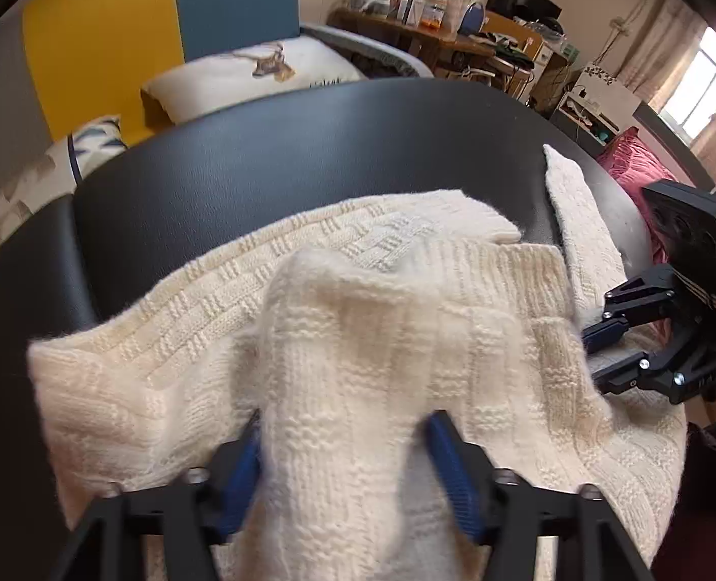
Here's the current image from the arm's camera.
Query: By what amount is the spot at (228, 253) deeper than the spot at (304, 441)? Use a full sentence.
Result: How much farther the spot at (228, 253) is than the spot at (304, 441) from the camera: 8.8 centimetres.
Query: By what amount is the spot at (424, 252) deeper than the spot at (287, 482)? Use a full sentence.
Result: How much farther the spot at (424, 252) is than the spot at (287, 482) from the camera: 9.7 centimetres.
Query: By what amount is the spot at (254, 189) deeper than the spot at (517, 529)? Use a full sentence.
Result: How much farther the spot at (254, 189) is than the spot at (517, 529) from the camera: 20.1 centimetres.
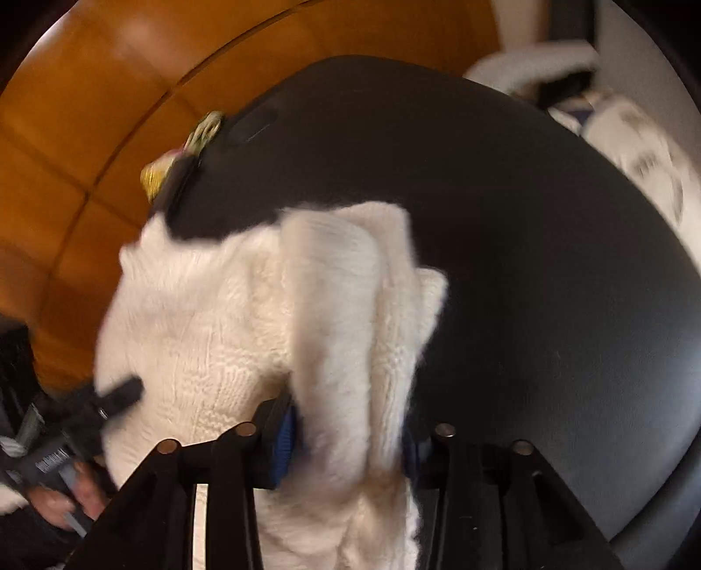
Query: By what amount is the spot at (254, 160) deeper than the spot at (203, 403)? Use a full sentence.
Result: How much farther the spot at (254, 160) is than the spot at (203, 403) from the camera: 21.5 centimetres.
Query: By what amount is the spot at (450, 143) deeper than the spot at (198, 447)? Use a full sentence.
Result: How much farther the spot at (450, 143) is than the spot at (198, 447) from the camera: 14.3 centimetres.
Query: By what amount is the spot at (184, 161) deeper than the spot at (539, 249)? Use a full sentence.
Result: How much farther the spot at (184, 161) is than the spot at (539, 249) from the camera: 26.1 centimetres.
